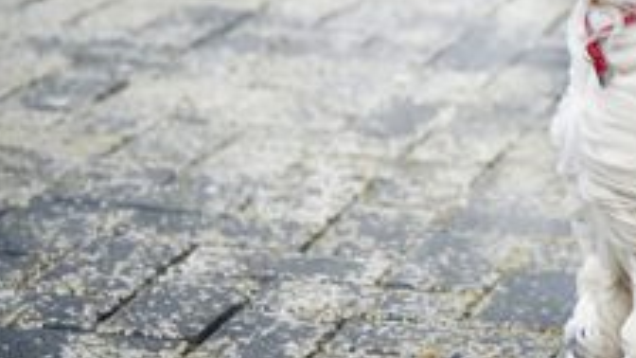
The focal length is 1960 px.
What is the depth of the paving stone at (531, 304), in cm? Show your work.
Edge pixels: (490, 294), (571, 307)
Actual span ≈ 18.6 cm
Apparent span = sqrt((571 - 490)^2 + (307 - 294)^2) = 82 px
Distance from the camera = focal length * actual span / apparent span = 1960 * 18.6 / 82 = 444.6 cm
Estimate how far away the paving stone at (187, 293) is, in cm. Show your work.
Edge pixels: (98, 331), (249, 254)
Actual span ≈ 37.6 cm
Apparent span = sqrt((249 - 98)^2 + (331 - 254)^2) = 169 px
Distance from the camera = focal length * actual span / apparent span = 1960 * 37.6 / 169 = 436.1 cm
